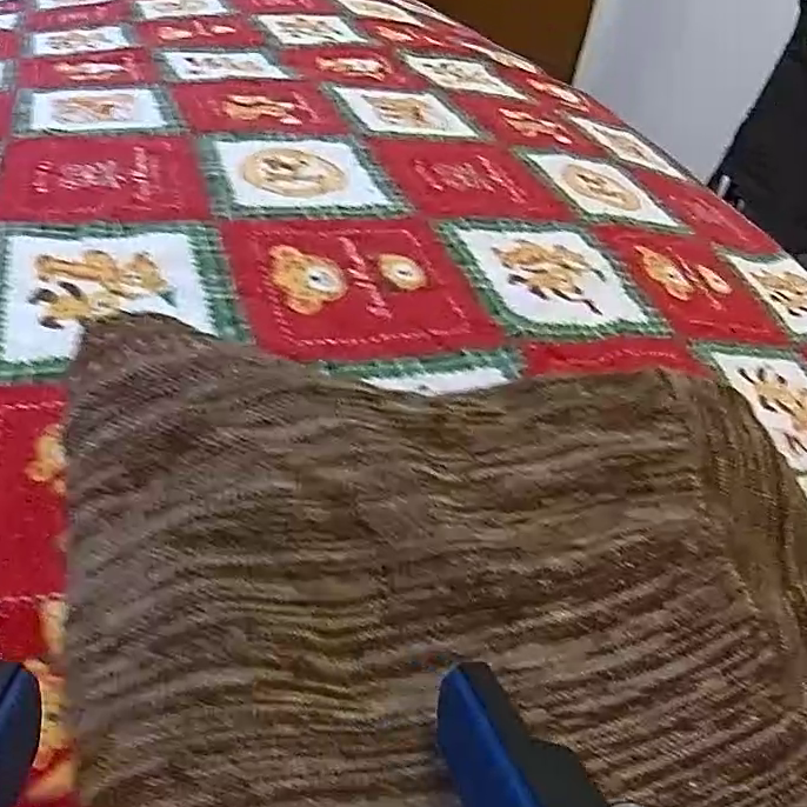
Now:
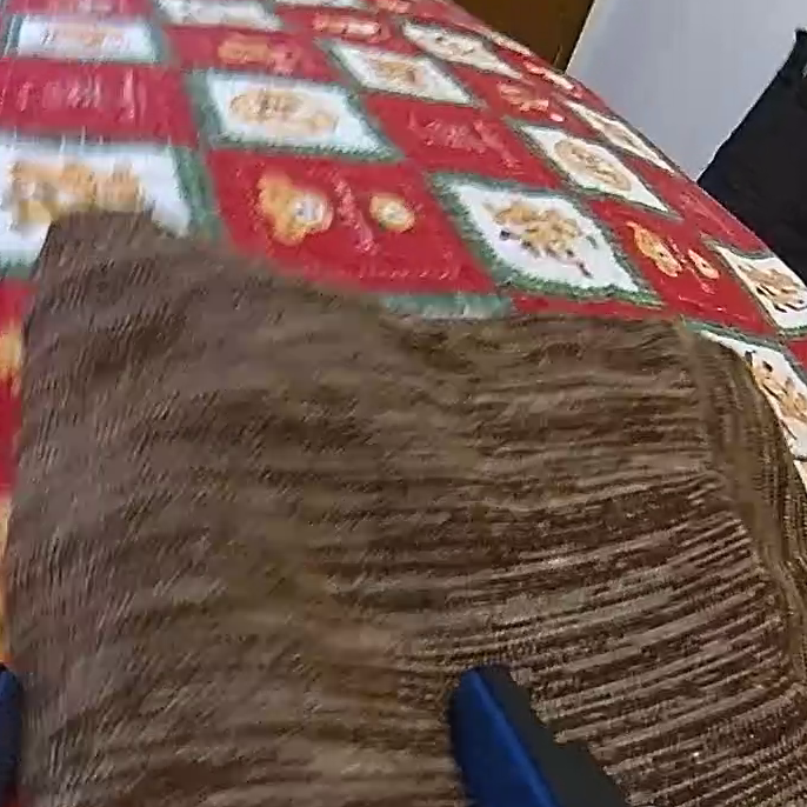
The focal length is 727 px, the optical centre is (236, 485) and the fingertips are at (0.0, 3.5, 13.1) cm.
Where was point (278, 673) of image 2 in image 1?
[303, 743]
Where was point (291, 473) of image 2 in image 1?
[310, 564]
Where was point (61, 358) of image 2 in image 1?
[99, 463]
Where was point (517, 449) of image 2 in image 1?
[517, 518]
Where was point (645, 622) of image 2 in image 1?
[645, 665]
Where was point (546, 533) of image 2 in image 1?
[549, 589]
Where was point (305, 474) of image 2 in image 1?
[323, 564]
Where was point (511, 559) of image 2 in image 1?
[515, 614]
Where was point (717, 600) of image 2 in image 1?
[712, 640]
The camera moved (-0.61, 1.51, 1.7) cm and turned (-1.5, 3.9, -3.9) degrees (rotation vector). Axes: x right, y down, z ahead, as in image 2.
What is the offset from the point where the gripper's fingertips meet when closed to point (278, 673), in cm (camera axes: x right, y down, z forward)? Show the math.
Match in image 1: (303, 743)
Lens distortion: too large to triangulate
Depth by eye ≈ 11.0 cm
Right of the camera = (x − centre x) × depth / focal length = (278 − 236) × 11.0 / 727 = 0.6 cm
Down from the camera = (y − centre y) × depth / focal length = (673 − 485) × 11.0 / 727 = 2.8 cm
From the fingertips = (right, down, depth) − fingertips = (0.6, 2.8, 11.0) − (0.0, 3.5, 13.1) = (0.6, -0.7, -2.1) cm
Is that point where the fingertips would close? maybe
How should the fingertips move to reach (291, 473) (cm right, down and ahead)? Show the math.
Match in image 1: (310, 564)
Lens distortion: small
With the camera's turn undone = (310, 564) rotated by (1.5, -3.9, 3.9) degrees = (255, 548)
Disparity in y = 548 − 473 = 75 px
Pixels from centre = 548 − 485 = 63 px
Depth = (focal length × move down − pixels from centre × move ahead) / disparity = (727 × 1.51 − 63 × 1.7) / 75 = (1097.77 − 107.1) / 75 = 990.67 / 75 = 13.2 cm
Right of the camera = (x − centre x) × depth / focal length = (291 − 236) × 13.2 / 727 = 1.0 cm
Down from the camera = (y − centre y) × depth / focal length = (473 − 485) × 13.2 / 727 = -0.2 cm
From the fingertips = (right, down, depth) − fingertips = (1.0, -0.2, 13.2) − (0.0, 3.5, 13.1) = (1.0, -3.7, 0.1) cm
Is that point where the fingertips would close? no
